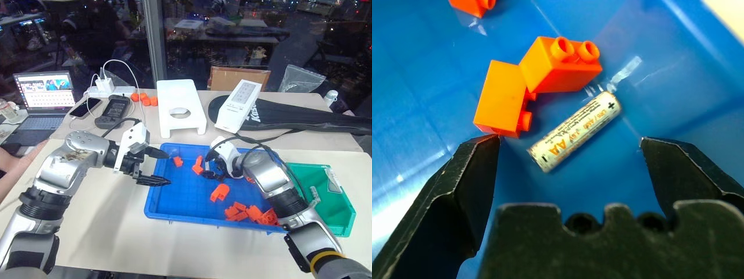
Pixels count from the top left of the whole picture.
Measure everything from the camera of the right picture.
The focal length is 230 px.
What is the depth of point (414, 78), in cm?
11.5
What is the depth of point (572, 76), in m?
0.101
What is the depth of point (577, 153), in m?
0.110
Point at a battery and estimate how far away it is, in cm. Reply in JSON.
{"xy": [574, 130], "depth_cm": 10.1}
